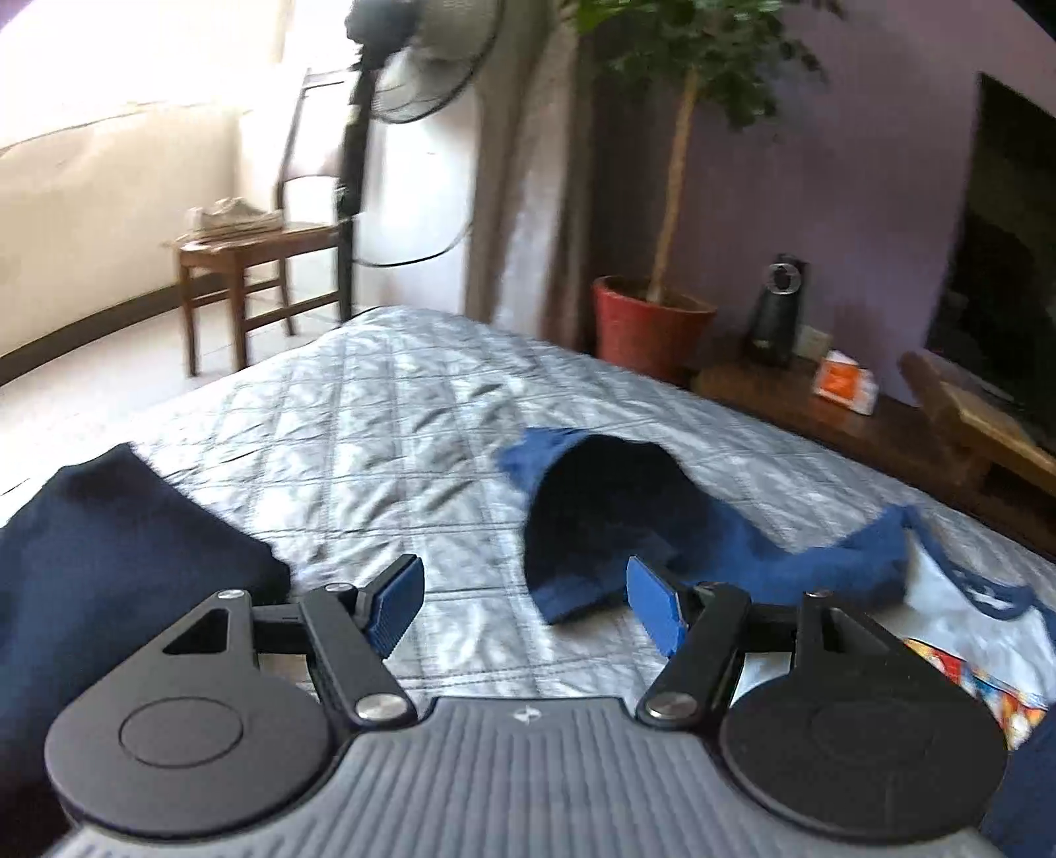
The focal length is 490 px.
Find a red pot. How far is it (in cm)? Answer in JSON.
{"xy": [647, 338], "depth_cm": 89.9}
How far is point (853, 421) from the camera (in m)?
0.81
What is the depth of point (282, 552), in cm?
24.8
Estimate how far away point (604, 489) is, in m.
0.29
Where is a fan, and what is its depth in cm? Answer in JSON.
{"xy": [423, 51], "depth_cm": 71.8}
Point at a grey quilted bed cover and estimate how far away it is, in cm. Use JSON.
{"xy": [354, 448], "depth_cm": 33.8}
